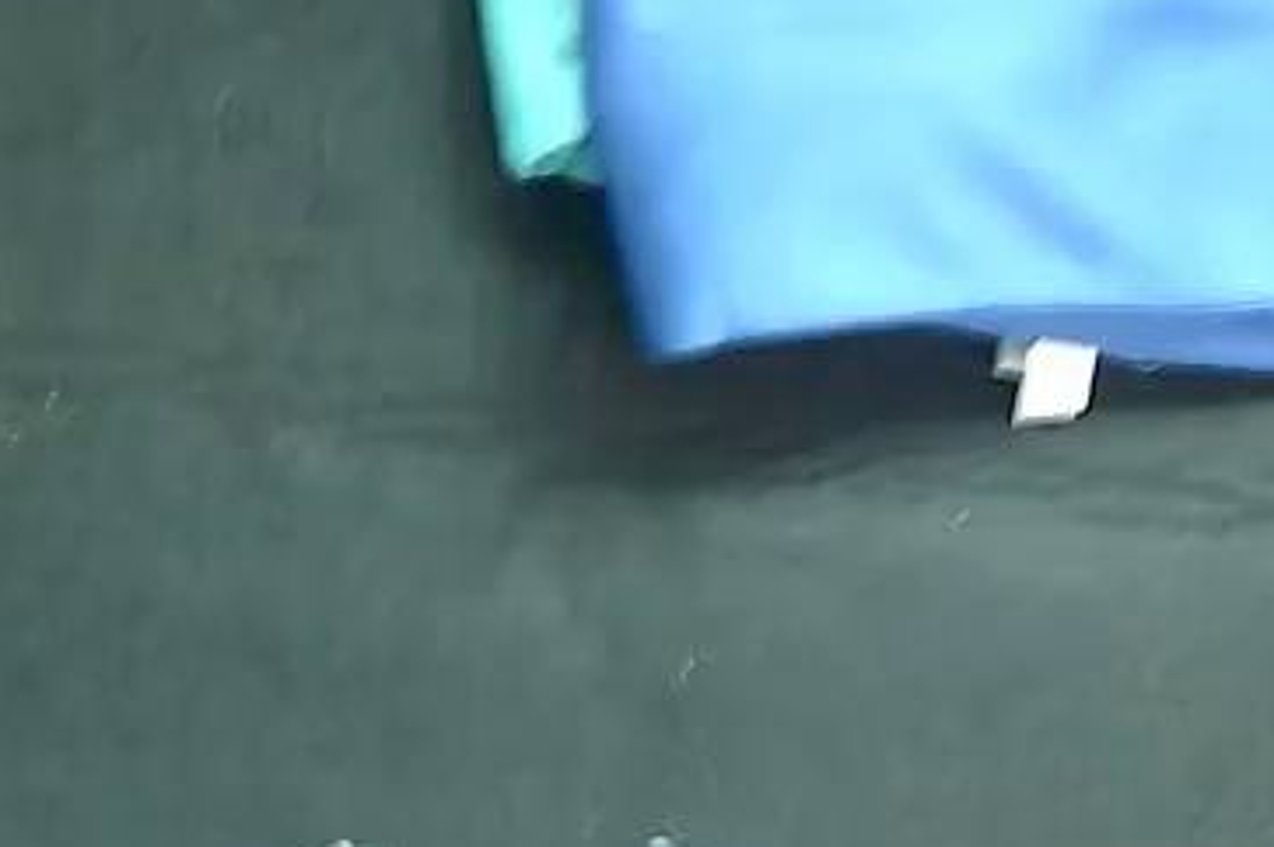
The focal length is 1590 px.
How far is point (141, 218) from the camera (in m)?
0.324
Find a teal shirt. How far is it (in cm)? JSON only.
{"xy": [533, 12], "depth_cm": 31.8}
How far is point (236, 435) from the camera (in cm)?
31.9
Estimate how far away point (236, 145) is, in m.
0.329
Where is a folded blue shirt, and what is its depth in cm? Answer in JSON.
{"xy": [999, 117], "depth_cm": 30.0}
